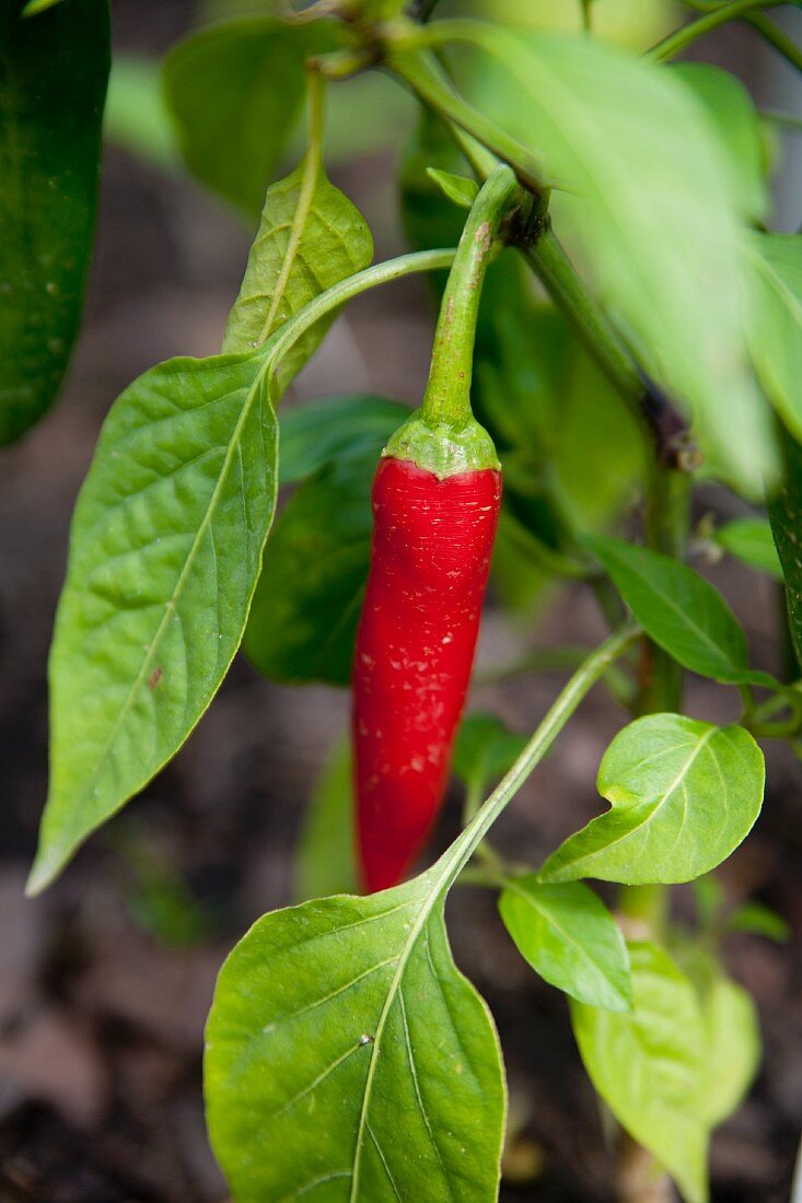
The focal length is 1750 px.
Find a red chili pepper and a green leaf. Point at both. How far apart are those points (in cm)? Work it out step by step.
Red chili pepper: at (426, 575), depth ≈ 29.7 cm
Green leaf: at (153, 585), depth ≈ 29.0 cm
Offset across the image ≈ 4.5 cm
Depth offset = 29.7 − 29.0 = 0.7 cm
Straight-line distance = √(offset across the image² + depth offset²) = √(4.5² + 0.7²) = 4.6 cm
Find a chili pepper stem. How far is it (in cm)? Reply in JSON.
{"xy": [464, 303], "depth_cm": 27.3}
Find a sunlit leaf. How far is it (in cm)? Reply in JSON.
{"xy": [666, 804], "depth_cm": 28.0}
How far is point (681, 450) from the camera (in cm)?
31.8
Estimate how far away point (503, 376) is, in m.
0.382
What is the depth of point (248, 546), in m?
0.277
